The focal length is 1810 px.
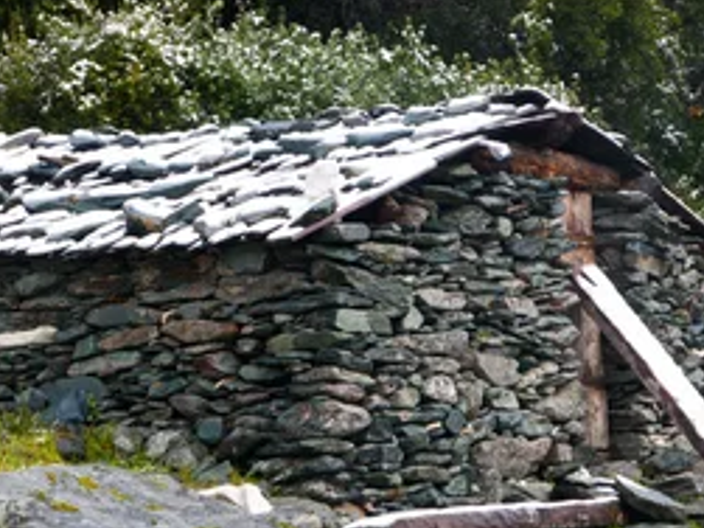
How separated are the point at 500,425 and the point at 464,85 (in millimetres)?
11640

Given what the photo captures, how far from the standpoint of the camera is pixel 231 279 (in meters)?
14.6

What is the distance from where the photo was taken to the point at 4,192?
17.2m

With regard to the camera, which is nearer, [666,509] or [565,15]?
[666,509]

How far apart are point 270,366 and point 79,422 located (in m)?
1.81

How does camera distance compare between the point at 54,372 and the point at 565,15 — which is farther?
the point at 565,15

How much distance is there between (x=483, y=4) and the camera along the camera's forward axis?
3251cm

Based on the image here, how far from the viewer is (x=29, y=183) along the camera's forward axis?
17.5 meters

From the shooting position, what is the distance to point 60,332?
15468 millimetres

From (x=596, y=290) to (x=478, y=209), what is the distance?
1841 mm

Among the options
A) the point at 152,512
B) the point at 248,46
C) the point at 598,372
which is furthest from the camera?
the point at 248,46

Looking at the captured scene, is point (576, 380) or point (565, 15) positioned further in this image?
point (565, 15)

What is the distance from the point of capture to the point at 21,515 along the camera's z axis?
11.3 meters

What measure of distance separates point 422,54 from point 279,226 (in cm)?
1312

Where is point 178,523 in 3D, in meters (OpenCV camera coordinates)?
(-1.13, 1.69, 11.79)

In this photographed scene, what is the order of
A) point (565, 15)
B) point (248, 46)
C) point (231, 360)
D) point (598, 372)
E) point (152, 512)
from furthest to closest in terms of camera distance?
point (565, 15)
point (248, 46)
point (598, 372)
point (231, 360)
point (152, 512)

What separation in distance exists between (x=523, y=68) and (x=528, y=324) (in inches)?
544

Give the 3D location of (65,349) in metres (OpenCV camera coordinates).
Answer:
(-2.42, 0.73, 15.47)

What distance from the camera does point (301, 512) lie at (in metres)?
13.1

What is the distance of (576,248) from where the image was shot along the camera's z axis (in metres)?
17.2

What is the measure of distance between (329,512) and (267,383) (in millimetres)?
1390

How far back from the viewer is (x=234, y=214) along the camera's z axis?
48.1 ft

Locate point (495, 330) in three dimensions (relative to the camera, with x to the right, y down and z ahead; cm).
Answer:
(125, 58, 1574)
